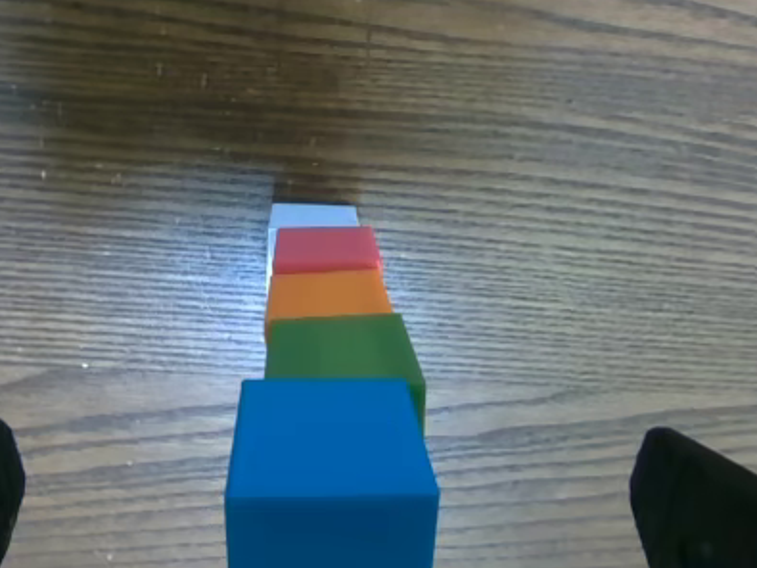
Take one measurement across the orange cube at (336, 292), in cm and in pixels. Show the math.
Actual size ≈ 2.5 cm
Edges: (269, 305), (382, 284)
Apparent size = √((382 − 269)² + (305 − 284)²) = 115 px
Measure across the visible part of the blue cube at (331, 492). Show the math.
Actual size ≈ 3.0 cm
Edges: (227, 492), (437, 492)
Apparent size = 437 − 227 = 210 px
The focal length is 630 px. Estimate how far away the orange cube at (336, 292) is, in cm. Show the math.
Depth = focal length × actual size / apparent size = 630 × 2.5 / 115 = 13.7 cm
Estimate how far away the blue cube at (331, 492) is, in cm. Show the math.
Depth = focal length × actual size / apparent size = 630 × 3.0 / 210 = 9.0 cm
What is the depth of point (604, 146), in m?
0.19
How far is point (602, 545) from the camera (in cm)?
24.4
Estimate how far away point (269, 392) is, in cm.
10.5
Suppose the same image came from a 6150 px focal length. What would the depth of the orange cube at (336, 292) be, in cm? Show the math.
Depth = focal length × actual size / apparent size = 6150 × 2.5 / 115 = 133.7 cm
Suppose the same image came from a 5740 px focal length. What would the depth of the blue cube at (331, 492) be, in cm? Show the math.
Depth = focal length × actual size / apparent size = 5740 × 3.0 / 210 = 82.0 cm
